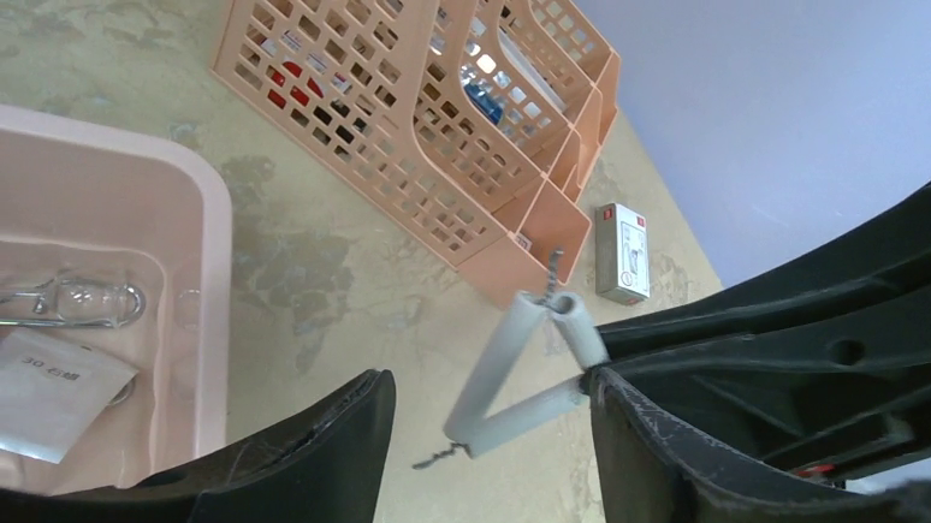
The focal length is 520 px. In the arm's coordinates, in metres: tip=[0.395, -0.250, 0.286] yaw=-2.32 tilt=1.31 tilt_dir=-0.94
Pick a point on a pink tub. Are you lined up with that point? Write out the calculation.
Pink tub: pixel (114, 198)
Going straight down, the gripper lands at: (464, 390)
Gap right in the picture ≈ -0.116 m
Gap up in the picture ≈ 0.106 m
Picture right, in the arm's axes = (cos(yaw), sin(yaw)) = (cos(-2.32), sin(-2.32)) = (-0.681, -0.732)
Picture up, in the arm's axes = (-sin(yaw), cos(yaw)) = (0.732, -0.681)
Move = gap right × picture right + gap up × picture up = -0.116 × (-0.681, -0.732) + 0.106 × (0.732, -0.681) = (0.157, 0.013) m
Goal = tip + move = (0.395, -0.250) + (0.157, 0.013) = (0.552, -0.237) m
Length of the move = √(0.157² + 0.013²) = 0.158 m
Lined up (within 0.02 m)? 0.158 ≥ 0.02, so no
